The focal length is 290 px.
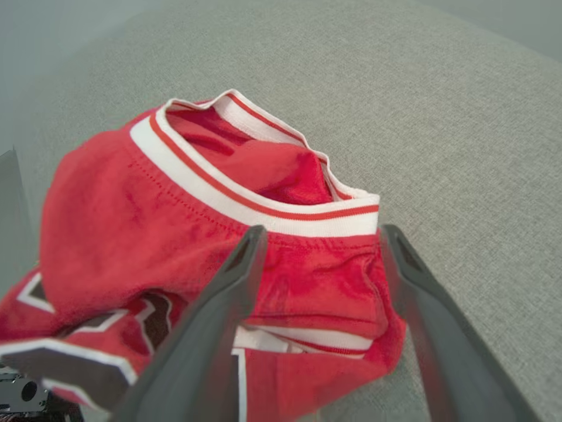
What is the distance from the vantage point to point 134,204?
0.396ft

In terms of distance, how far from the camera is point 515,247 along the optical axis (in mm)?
144

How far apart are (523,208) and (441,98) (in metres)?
0.104

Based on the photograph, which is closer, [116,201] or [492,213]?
[116,201]

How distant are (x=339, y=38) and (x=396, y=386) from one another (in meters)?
0.290

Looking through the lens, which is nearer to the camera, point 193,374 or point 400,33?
point 193,374

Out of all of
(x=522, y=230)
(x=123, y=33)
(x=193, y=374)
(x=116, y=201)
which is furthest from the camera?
(x=123, y=33)

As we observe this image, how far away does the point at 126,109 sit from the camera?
29.8 centimetres

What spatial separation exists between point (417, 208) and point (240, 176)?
0.107 metres

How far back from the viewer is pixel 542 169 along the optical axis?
0.535 feet

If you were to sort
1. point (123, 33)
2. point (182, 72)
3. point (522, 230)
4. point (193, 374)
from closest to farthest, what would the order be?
1. point (193, 374)
2. point (522, 230)
3. point (182, 72)
4. point (123, 33)

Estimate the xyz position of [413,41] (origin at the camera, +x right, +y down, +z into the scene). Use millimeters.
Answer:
(124, -158, 255)

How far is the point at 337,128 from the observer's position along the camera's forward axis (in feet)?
0.705

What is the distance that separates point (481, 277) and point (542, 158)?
0.098 m

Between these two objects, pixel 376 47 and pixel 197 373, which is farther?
pixel 376 47

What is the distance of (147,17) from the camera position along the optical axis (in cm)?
40.6

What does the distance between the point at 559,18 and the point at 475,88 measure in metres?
0.372

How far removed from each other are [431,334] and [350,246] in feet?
0.227

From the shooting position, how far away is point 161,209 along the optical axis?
0.400ft

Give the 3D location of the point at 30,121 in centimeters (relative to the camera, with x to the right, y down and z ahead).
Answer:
(-29.1, -10.4, 35.4)

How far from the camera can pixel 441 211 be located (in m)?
0.164

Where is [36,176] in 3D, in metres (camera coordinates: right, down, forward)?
(-0.239, -0.034, 0.300)

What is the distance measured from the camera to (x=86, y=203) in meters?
0.119
